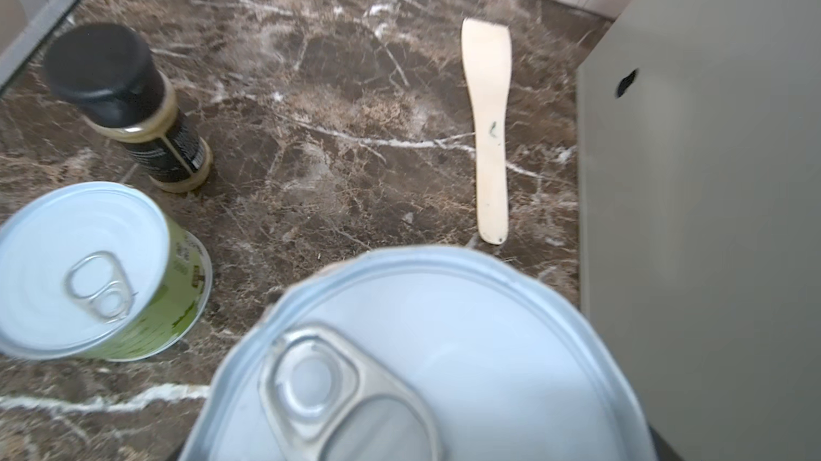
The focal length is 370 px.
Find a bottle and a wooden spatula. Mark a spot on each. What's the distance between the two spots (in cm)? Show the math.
Bottle: at (103, 74), depth: about 15.8 cm
Wooden spatula: at (486, 38), depth: about 35.8 cm
Offset in the image plane: about 22.1 cm
Depth offset = 35.8 - 15.8 = 20.0 cm
Distance = sqrt(offset in the image plane^2 + depth offset^2) = sqrt(22.1^2 + 20.0^2) = 29.8 cm
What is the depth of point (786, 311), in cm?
14.0
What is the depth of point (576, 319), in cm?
7.1
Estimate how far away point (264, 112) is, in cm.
28.3
